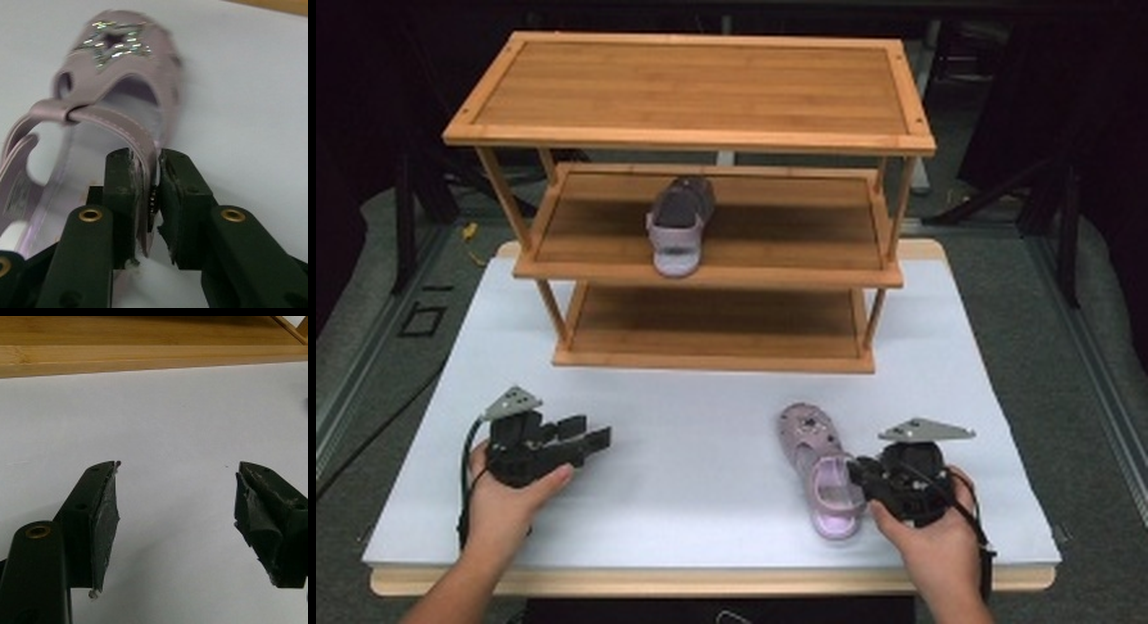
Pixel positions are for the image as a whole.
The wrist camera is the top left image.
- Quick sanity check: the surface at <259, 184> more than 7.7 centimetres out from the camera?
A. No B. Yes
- B. Yes
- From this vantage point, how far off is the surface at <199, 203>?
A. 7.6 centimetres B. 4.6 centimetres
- A. 7.6 centimetres
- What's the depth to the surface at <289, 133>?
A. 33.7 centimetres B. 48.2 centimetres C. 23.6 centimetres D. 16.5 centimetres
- D. 16.5 centimetres
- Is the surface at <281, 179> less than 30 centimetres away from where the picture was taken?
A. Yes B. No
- A. Yes
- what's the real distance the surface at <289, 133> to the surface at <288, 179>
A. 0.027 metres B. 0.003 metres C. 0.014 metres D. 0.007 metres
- A. 0.027 metres
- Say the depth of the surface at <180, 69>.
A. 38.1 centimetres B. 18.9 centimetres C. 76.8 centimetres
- B. 18.9 centimetres
